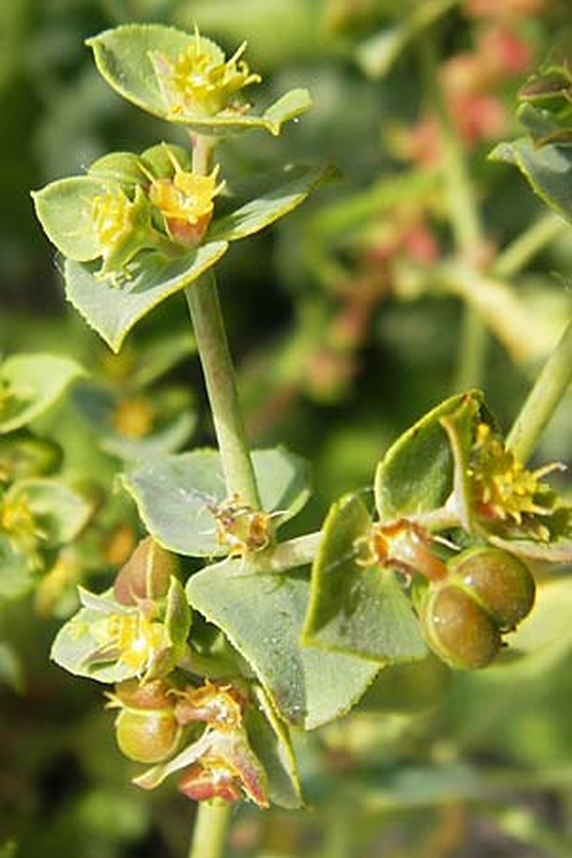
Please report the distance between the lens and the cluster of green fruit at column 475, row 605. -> 0.073 m
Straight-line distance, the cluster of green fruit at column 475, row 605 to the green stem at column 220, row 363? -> 0.012 m
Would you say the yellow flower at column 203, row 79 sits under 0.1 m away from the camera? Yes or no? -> yes
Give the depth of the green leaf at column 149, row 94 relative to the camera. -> 0.080 m
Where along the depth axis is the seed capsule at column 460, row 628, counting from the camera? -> 0.073 m
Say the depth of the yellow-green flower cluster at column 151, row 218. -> 0.078 m
